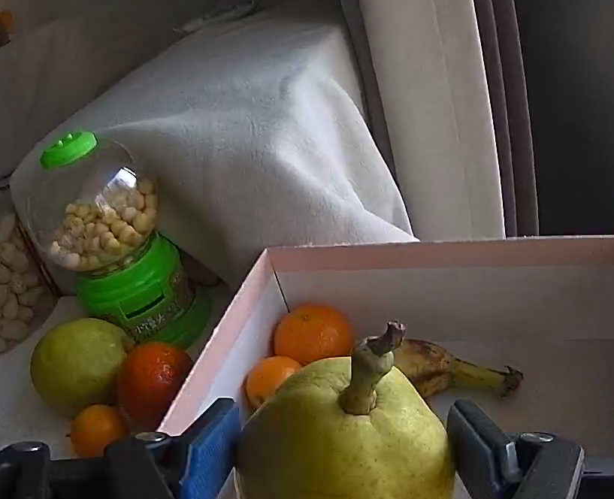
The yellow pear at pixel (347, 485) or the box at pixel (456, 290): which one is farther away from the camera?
It's the box.
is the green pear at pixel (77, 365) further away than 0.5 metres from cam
No.
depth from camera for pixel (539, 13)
Pixel (539, 13) sits about 72.7 centimetres away.
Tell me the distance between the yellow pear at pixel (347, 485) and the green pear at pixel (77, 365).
Straight line: 23.8 centimetres.
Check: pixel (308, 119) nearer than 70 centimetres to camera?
Yes.
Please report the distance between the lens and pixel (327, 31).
That's 45.1 centimetres.
